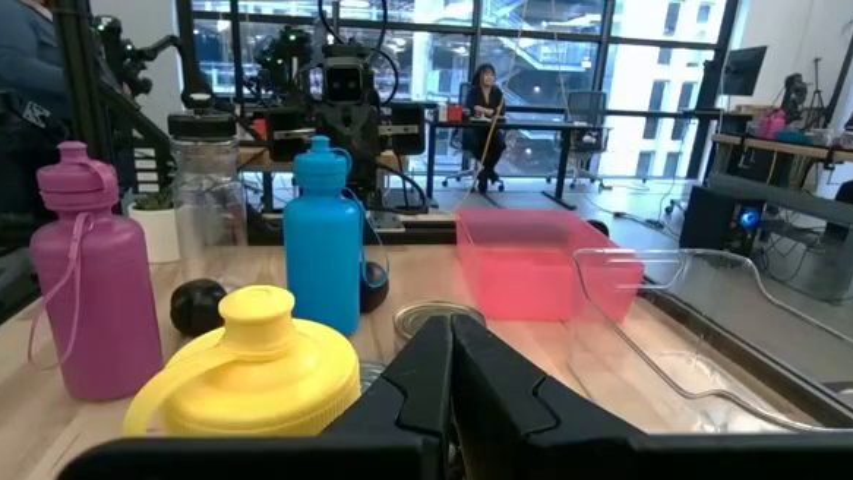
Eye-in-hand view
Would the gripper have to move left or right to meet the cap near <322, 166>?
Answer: Left
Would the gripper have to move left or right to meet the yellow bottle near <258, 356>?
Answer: Left
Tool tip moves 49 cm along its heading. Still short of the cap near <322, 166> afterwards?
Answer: No
